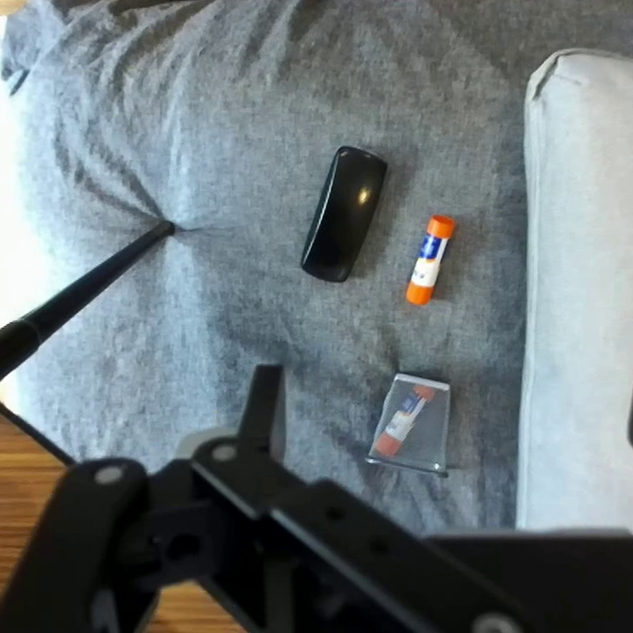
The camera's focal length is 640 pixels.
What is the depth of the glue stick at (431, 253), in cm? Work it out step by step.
Physical size ~ 10.7 cm
Opposite edges: (415, 303), (444, 215)
Apparent size = sqrt((444 - 415)**2 + (303 - 215)**2) = 93 px
Distance = focal length * physical size / apparent size = 640 * 10.7 / 93 = 73.6 cm
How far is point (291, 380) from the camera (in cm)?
81.7
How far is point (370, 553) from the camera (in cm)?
8.4
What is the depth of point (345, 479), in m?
0.83
